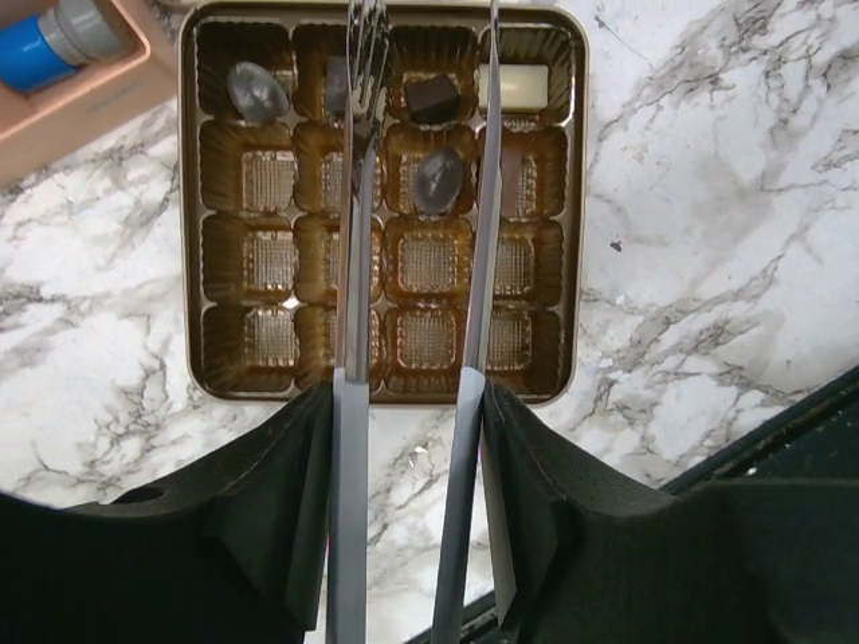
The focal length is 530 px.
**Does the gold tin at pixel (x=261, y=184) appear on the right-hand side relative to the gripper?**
no

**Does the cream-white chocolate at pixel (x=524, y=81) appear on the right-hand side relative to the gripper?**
yes

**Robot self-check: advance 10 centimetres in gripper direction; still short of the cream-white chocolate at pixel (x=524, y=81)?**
yes

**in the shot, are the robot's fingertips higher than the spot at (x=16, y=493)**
Yes.

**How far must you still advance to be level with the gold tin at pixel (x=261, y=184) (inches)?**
6.5 inches more.

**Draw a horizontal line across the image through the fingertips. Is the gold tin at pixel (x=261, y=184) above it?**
Yes.

